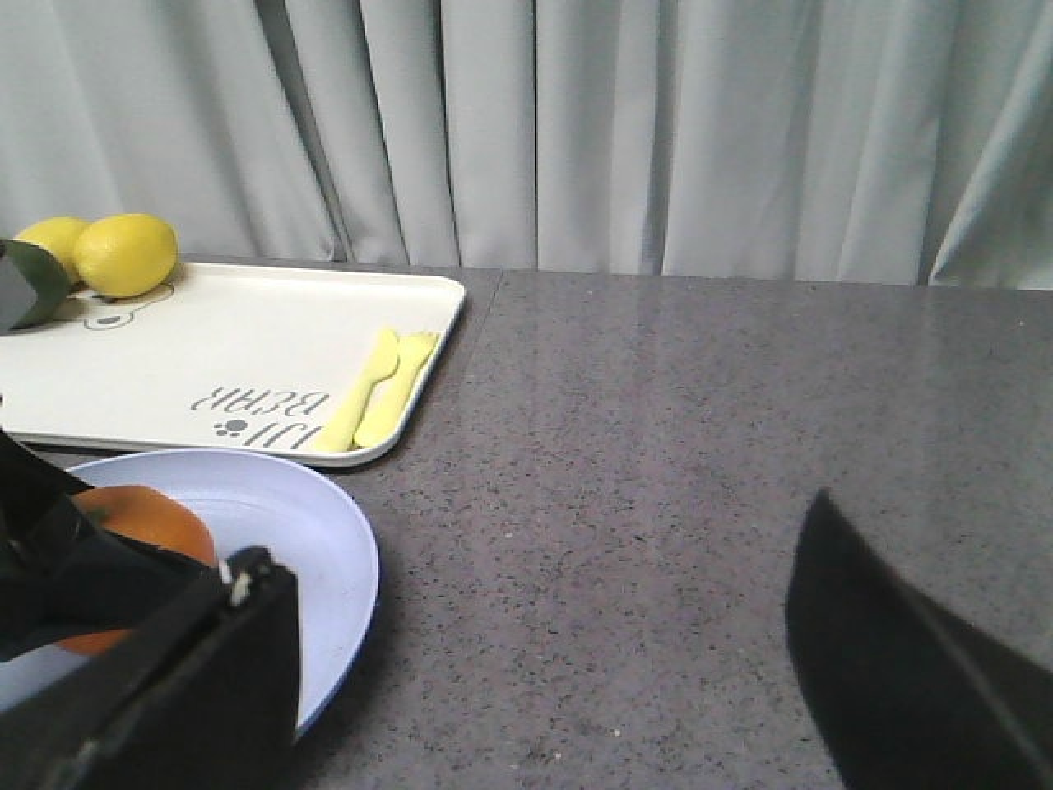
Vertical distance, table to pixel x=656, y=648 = 0 centimeters
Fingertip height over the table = 19 centimeters
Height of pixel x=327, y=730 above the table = 0 centimeters
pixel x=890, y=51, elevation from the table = 19 centimeters
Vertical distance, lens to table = 28 centimeters
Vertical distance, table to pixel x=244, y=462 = 3 centimeters
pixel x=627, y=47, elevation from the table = 19 centimeters
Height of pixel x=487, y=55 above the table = 18 centimeters
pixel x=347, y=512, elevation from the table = 3 centimeters
